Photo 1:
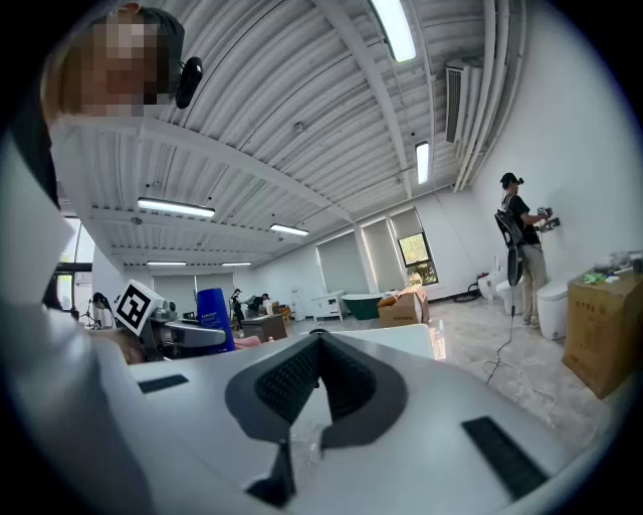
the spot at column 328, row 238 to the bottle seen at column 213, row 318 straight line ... 4.99 m
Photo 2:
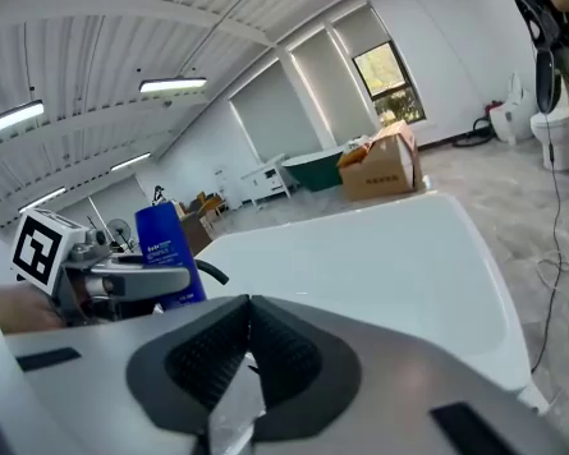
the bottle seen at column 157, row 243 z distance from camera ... 0.18 m
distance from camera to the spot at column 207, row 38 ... 1.78 m
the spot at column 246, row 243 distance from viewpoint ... 1.29 m
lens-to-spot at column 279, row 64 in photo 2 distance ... 2.96 m
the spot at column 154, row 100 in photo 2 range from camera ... 2.53 m
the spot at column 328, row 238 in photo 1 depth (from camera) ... 5.14 m
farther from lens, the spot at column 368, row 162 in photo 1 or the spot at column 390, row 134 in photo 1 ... the spot at column 368, row 162 in photo 1
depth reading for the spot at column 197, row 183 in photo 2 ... 5.00 m
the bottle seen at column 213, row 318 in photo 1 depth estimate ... 0.22 m
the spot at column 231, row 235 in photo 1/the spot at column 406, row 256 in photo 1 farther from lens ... the spot at column 406, row 256 in photo 1
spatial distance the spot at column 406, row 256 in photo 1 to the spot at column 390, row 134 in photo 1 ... 3.23 m
